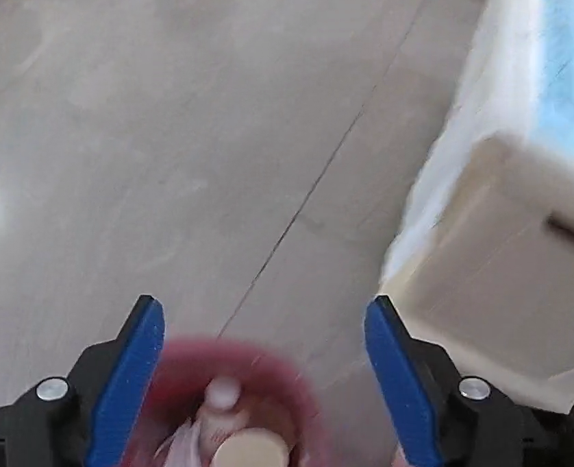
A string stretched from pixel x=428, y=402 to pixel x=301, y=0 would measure one hundred twelve centimetres.
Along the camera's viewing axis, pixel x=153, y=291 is fifty-nine centimetres out.
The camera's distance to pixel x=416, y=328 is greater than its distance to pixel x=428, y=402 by forty centimetres.
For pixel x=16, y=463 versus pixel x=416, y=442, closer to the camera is pixel x=16, y=463.
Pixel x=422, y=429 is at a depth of eight centimetres.
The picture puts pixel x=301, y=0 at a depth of one hundred centimetres.
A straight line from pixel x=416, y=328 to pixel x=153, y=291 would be thirty-six centimetres long.
